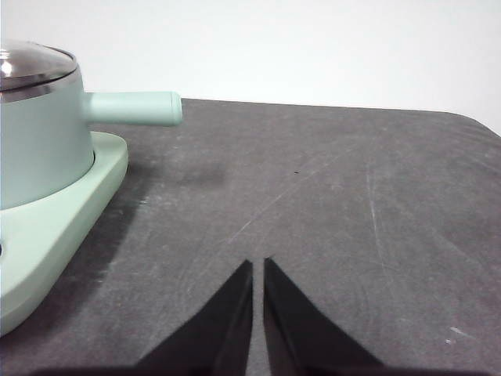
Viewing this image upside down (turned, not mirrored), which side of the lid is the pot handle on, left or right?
left
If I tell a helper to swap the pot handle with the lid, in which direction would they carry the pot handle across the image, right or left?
left
